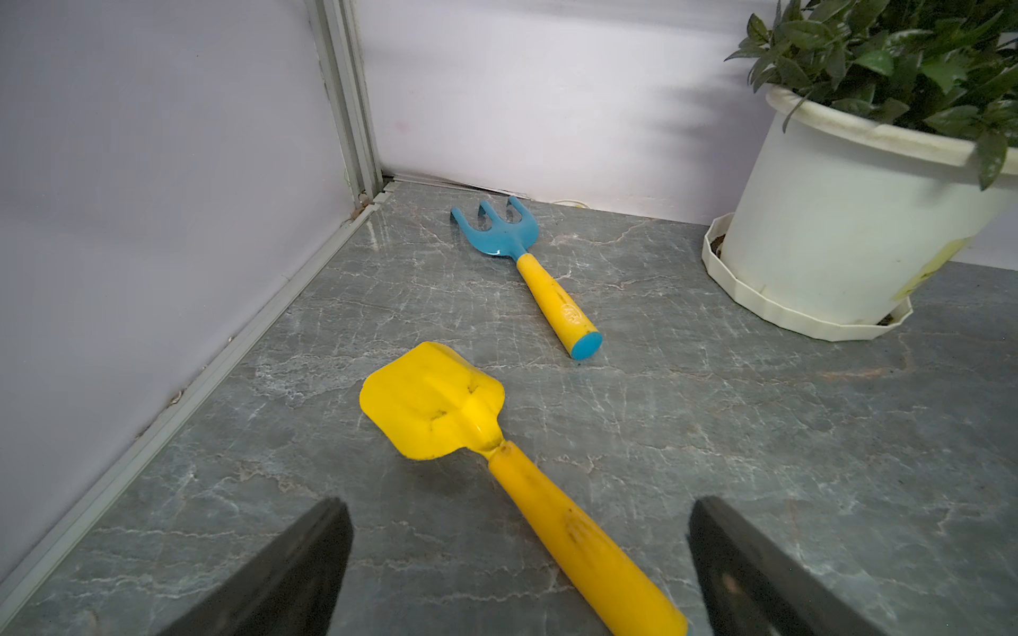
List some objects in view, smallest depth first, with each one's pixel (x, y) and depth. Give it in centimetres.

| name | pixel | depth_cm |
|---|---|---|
| yellow toy shovel | [430, 402] | 20.1 |
| white plant pot | [839, 217] | 23.2 |
| blue garden hand fork | [579, 337] | 24.7 |

